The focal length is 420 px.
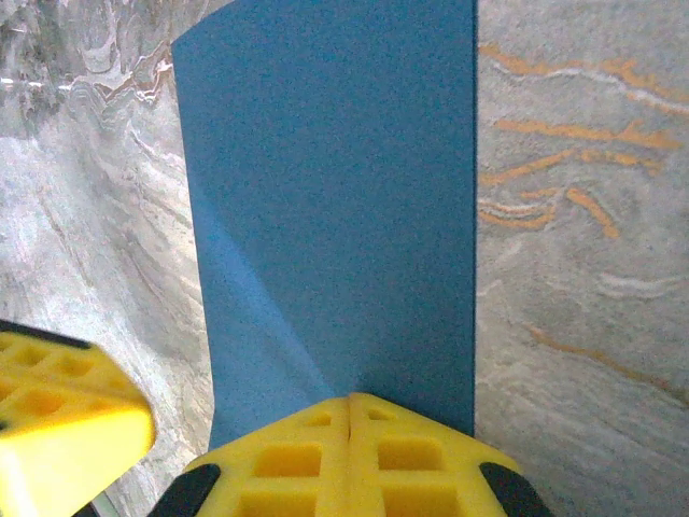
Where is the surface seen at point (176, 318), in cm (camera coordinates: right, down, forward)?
(-6.5, 2.3, 16.0)

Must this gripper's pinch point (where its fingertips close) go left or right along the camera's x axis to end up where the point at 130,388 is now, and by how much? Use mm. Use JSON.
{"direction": "left", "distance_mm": 69}

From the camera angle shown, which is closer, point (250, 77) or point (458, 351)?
point (458, 351)

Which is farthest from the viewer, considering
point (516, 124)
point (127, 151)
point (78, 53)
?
point (78, 53)

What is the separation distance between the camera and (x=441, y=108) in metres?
0.068

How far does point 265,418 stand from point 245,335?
0.025 metres

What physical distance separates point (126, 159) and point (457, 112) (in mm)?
150

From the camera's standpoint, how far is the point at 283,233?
10.3 cm

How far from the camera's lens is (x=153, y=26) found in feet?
0.444

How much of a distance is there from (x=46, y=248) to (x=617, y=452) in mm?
366

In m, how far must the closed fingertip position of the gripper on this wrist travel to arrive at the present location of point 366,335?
0.020

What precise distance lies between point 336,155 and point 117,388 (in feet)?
0.331

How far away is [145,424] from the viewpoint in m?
0.126

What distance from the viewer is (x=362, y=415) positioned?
8.1 centimetres

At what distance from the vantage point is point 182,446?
0.585 feet

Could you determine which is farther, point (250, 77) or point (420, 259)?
point (250, 77)

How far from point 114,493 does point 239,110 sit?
0.972ft

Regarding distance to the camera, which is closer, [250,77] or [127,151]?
[250,77]

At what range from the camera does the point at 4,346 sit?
0.132m

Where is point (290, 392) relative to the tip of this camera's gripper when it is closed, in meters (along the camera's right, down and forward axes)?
(-0.016, 0.000, 0.019)

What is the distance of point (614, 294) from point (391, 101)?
1.85 inches

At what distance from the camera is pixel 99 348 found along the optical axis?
14.4cm

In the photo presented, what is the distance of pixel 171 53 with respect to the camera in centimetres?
12.9

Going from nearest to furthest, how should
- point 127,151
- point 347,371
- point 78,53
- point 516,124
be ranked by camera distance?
point 516,124 → point 347,371 → point 127,151 → point 78,53

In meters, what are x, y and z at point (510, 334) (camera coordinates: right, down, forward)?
(0.026, 0.012, 0.067)

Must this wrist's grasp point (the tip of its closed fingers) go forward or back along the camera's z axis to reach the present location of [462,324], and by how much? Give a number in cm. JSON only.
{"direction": "back", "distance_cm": 2.1}

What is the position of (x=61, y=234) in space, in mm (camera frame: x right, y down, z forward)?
(-183, -16, 268)
